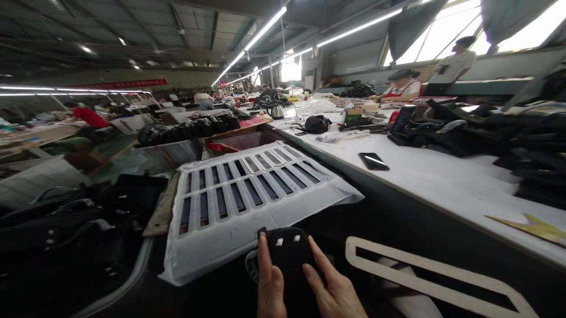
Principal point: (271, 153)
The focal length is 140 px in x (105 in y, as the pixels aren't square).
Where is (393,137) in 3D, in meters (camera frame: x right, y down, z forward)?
(0.738, -0.126, 0.833)

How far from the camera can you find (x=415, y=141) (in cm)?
73.0

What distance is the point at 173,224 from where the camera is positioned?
0.549 m

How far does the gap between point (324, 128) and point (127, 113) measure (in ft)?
26.717

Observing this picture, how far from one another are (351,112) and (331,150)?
0.563 m

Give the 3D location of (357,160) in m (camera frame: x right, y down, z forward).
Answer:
(0.407, 0.047, 0.653)

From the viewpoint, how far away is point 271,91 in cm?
256.8

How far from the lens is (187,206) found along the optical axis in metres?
0.634

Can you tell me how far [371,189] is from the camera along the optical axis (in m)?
0.606

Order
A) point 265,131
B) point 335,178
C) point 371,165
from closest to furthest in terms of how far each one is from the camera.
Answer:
1. point 371,165
2. point 335,178
3. point 265,131

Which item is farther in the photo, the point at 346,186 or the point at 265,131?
the point at 265,131

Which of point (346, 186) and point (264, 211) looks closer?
point (264, 211)

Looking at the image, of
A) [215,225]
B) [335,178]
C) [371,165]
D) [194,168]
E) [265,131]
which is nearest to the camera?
[215,225]

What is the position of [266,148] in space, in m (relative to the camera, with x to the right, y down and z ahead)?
(-0.041, -0.053, 1.056)

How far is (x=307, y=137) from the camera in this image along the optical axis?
3.202 feet

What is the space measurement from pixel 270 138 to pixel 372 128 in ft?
3.177

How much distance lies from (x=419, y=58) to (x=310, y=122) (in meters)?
4.441

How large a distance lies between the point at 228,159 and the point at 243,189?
372mm

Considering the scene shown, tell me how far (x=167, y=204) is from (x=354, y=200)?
883 millimetres

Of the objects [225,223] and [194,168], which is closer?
[225,223]

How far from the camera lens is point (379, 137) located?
867mm

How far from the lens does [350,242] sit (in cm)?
32.0

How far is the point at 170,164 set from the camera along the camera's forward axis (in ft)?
4.669
